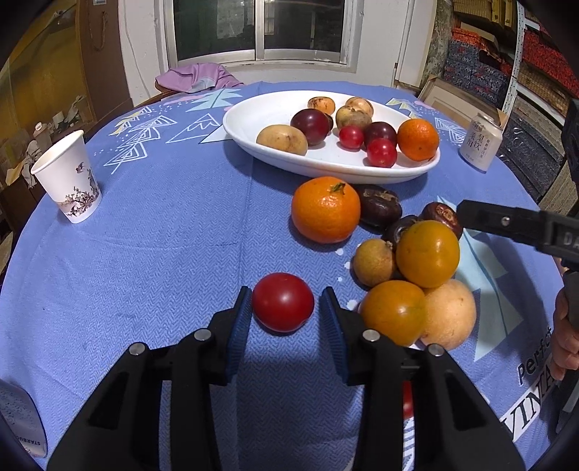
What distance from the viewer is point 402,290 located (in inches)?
3.72

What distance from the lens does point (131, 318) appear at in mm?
111

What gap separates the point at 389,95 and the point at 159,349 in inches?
25.20

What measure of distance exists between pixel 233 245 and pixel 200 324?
5.9 cm

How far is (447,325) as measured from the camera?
89 mm

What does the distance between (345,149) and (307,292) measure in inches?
7.06

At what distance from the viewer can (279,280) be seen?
0.11 meters

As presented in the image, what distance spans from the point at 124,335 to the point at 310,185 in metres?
0.15

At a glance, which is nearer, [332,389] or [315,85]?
[332,389]

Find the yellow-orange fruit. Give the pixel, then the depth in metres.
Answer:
(393, 317), 0.088 metres

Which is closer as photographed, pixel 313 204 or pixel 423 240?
pixel 423 240

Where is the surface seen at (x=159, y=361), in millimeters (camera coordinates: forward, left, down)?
(63, 47, 45)

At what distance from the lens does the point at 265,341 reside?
111 millimetres

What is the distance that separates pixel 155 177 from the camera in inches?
8.04

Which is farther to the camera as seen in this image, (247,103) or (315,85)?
(315,85)

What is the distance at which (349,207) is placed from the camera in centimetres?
13.0

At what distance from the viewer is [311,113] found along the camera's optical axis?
7.74 inches

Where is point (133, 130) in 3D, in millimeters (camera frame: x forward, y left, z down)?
(297, 275, -196)

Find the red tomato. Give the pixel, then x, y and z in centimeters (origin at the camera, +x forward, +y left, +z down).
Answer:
[282,301], at (10.0, 0.2, 2.9)
